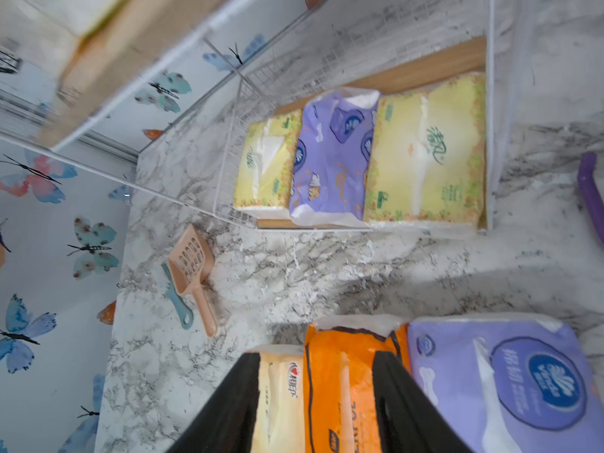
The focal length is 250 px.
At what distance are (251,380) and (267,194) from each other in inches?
9.62

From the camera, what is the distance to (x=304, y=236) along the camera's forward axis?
0.343 m

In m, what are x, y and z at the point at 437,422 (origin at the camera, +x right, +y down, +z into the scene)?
(0.033, 0.045, 0.061)

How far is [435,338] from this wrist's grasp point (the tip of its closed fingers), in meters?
0.131

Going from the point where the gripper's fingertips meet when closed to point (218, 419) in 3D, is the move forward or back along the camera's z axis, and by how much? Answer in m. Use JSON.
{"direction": "back", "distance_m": 0.032}

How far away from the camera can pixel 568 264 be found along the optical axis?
0.191 m

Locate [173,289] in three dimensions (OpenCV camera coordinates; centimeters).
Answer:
(-23.9, 11.0, 48.0)

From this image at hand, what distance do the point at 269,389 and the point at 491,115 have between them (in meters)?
0.301

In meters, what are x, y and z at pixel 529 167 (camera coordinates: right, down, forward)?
(0.202, -0.049, 0.218)

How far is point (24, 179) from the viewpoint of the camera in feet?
1.947

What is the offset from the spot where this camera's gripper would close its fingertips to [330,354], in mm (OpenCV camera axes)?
(20, 47, 110)

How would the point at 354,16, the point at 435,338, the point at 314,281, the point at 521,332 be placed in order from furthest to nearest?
1. the point at 354,16
2. the point at 314,281
3. the point at 435,338
4. the point at 521,332

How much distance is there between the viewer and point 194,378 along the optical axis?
1.315 feet

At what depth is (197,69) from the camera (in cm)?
56.7

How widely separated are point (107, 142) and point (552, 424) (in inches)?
37.39

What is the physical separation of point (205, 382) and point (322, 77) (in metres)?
0.467

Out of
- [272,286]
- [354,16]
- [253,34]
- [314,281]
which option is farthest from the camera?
[253,34]

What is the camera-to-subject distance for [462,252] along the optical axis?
0.234m

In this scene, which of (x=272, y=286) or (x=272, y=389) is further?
(x=272, y=286)

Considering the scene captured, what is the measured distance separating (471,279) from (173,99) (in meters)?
0.704

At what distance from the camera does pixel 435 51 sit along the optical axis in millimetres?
283

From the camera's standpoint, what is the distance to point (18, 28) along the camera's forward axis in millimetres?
164

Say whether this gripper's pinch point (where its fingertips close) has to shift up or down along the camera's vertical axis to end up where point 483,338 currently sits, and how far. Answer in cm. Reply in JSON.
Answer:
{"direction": "down", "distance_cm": 1.9}

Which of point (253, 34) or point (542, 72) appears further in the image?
point (253, 34)

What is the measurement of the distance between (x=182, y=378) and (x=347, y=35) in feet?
1.855

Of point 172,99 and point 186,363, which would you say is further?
point 172,99

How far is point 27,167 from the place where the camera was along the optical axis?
23.70 inches
